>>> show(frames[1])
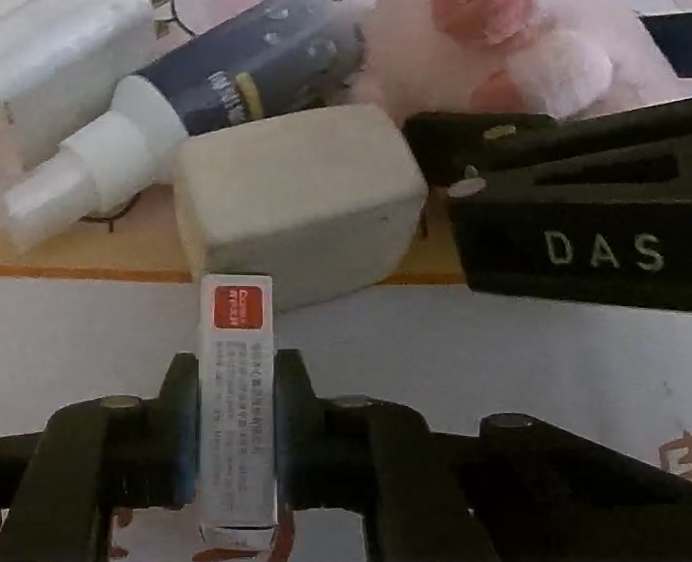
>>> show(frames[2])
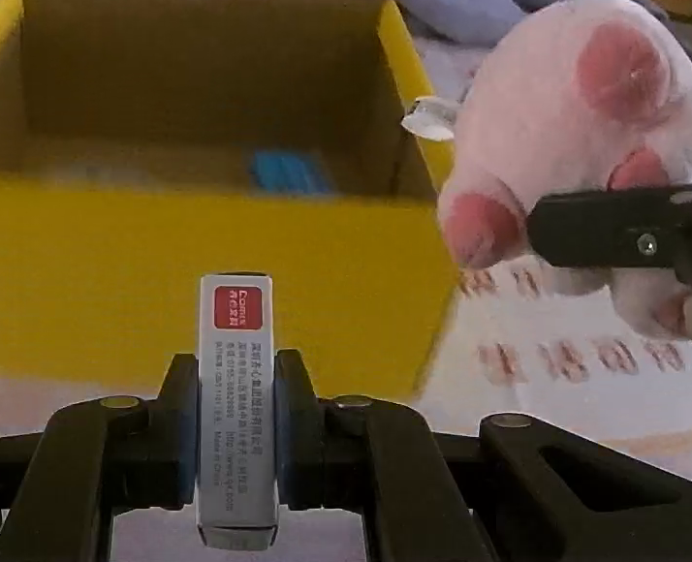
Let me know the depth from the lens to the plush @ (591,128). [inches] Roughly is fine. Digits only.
6
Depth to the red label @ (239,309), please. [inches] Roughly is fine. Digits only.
5
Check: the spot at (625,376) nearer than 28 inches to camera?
yes
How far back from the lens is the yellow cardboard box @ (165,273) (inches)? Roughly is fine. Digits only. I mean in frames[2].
11
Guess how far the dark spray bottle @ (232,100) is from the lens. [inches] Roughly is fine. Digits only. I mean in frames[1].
7
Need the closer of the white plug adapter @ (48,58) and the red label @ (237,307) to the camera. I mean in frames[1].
red label
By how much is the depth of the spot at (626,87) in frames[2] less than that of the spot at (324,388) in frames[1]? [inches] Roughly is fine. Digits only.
1
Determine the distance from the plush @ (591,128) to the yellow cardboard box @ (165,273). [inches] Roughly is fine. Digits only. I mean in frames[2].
7
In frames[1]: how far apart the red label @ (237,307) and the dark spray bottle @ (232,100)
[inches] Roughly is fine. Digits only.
3
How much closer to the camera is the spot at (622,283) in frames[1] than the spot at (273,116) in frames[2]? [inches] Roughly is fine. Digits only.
14
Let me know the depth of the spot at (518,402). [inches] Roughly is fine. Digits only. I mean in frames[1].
7
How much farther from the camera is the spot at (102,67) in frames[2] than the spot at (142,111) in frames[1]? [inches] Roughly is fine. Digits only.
10
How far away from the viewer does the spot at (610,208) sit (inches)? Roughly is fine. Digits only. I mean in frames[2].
6
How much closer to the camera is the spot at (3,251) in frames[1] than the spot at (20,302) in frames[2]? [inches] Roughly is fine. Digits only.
4
